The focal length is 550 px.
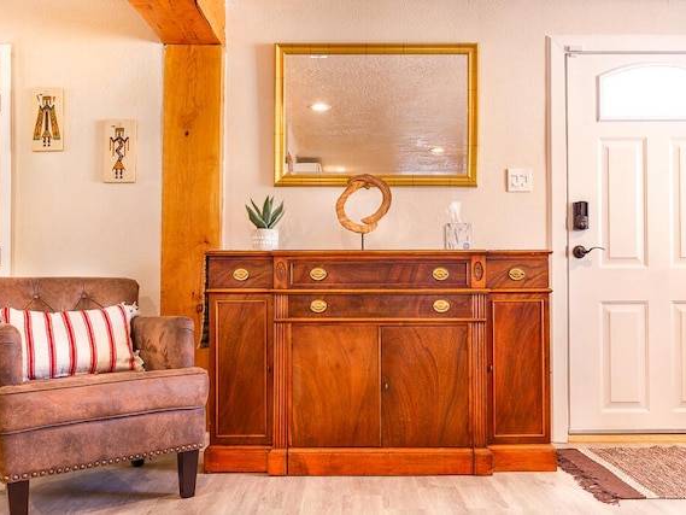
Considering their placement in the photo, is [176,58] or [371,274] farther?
[176,58]

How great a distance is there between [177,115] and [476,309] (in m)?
1.76

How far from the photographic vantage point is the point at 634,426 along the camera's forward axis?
284 centimetres

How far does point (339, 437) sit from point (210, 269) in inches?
35.2

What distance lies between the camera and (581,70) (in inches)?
114

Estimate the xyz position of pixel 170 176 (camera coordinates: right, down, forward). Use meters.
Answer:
(-0.88, -0.41, 2.81)

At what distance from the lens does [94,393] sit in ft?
6.16

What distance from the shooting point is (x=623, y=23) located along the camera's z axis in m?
2.89

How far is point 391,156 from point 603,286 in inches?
50.7

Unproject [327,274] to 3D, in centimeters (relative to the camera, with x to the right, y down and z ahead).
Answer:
(-7, 7, 234)

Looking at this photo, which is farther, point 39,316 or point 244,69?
point 244,69

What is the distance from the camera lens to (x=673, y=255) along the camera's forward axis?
9.46ft

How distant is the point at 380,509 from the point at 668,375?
1.80 metres

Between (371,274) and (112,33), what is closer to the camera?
(371,274)

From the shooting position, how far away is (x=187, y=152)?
2.81 meters

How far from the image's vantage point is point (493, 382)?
2369mm

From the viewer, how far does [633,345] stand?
112 inches

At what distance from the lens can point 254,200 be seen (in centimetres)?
287

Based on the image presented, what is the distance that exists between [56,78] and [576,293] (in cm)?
291

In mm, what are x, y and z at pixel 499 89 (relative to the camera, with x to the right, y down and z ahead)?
(815, -872, 2876)

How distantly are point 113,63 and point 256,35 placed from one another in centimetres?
75
